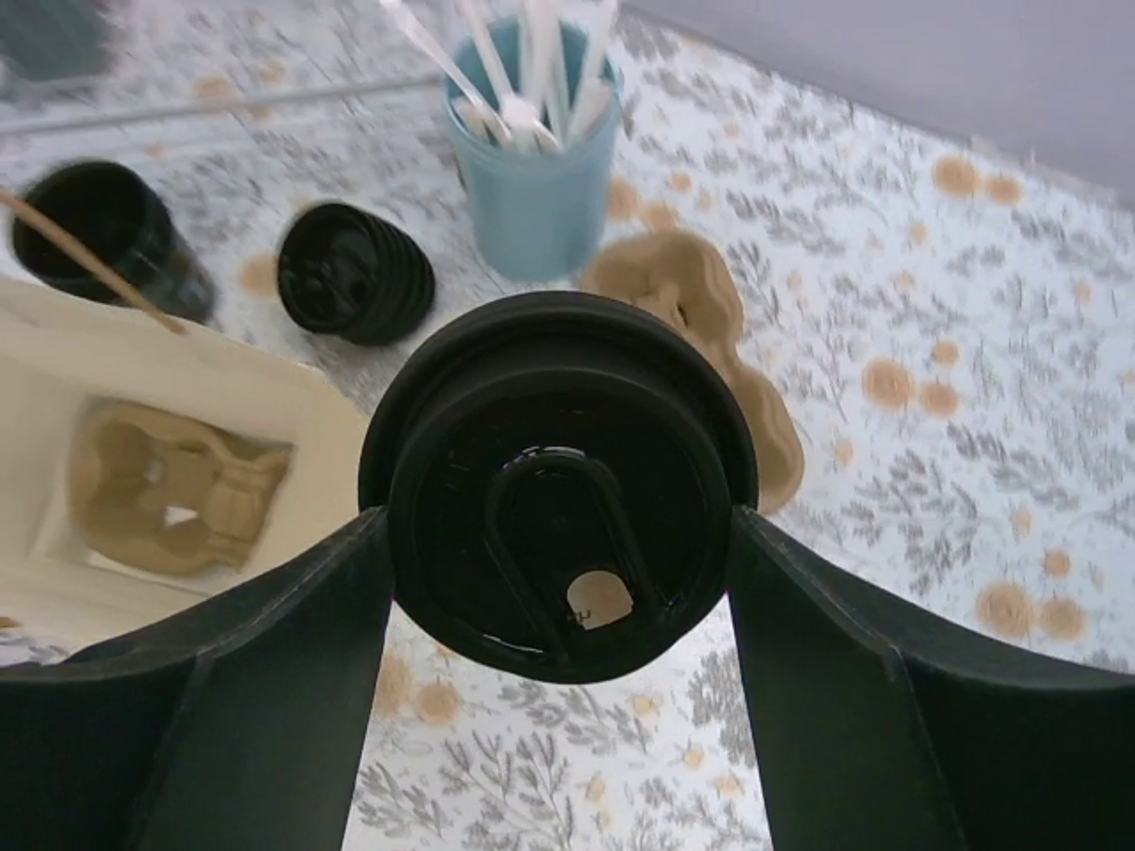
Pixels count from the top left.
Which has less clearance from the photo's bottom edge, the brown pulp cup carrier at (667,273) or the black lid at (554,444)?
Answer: the black lid
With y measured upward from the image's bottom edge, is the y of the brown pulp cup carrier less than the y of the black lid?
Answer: no
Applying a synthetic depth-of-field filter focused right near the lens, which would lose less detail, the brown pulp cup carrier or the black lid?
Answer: the black lid
